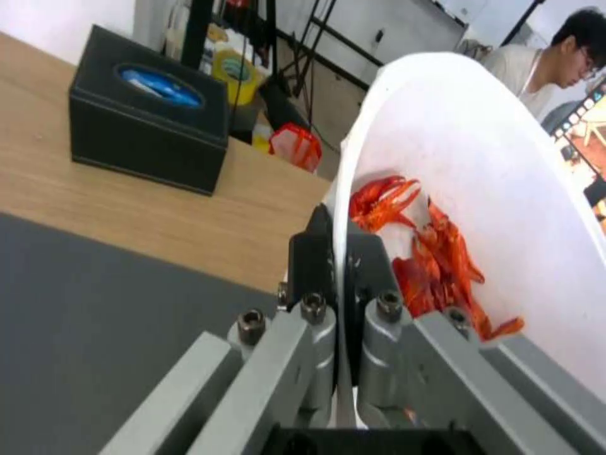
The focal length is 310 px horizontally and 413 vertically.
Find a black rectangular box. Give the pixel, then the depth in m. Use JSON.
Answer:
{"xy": [148, 142], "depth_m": 0.445}

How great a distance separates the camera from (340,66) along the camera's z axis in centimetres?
309.9

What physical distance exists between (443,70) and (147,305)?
379 mm

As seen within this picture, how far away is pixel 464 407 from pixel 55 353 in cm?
39.9

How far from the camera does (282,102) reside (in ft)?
6.712

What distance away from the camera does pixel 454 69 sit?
0.574 ft

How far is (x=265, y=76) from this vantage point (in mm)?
2059

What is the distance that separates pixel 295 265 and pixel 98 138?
1.427 ft

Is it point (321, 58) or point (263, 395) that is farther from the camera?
point (321, 58)

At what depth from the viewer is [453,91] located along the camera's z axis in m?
0.184

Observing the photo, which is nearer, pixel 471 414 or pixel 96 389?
pixel 471 414

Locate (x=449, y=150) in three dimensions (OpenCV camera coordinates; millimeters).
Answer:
(101, -41, 209)

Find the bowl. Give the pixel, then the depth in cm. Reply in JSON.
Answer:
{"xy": [504, 190], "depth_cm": 21.5}

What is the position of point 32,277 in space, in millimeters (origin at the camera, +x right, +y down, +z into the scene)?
(-305, 39, 343)

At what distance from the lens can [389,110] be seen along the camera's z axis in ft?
0.574

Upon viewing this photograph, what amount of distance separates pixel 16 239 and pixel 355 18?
3006 mm

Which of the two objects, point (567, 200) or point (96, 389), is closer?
point (567, 200)

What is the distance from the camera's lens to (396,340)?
0.090 metres

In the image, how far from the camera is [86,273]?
1.219 ft
